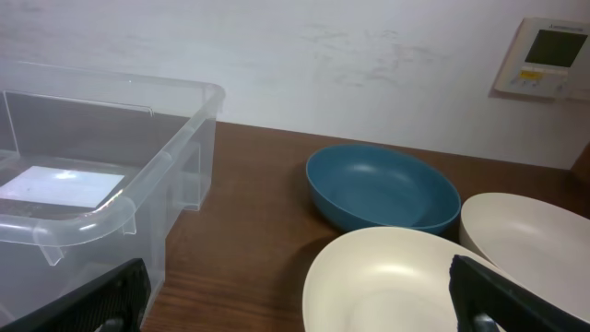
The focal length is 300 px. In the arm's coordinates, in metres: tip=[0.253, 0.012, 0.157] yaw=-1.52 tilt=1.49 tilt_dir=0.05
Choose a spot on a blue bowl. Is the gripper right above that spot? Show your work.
Blue bowl: at (375, 188)
Spot straight below the gripper: below the picture
Offset right in the picture ≈ 0.136 m
Offset up in the picture ≈ 0.301 m
Picture right, in the arm's axes = (cos(yaw), sin(yaw)) = (cos(-1.52), sin(-1.52)) = (0.051, -0.999)
Picture up, in the arm's axes = (-sin(yaw), cos(yaw)) = (0.999, 0.051)
Move = offset right × picture right + offset up × picture up = 0.136 × (0.051, -0.999) + 0.301 × (0.999, 0.051) = (0.308, -0.121) m
Target = tip + move = (0.253, 0.012) + (0.308, -0.121) = (0.561, -0.109) m
Length of the move = √(0.308² + (-0.121)²) = 0.331 m
Lined up (within 0.02 m)? 0.331 ≥ 0.02, so no
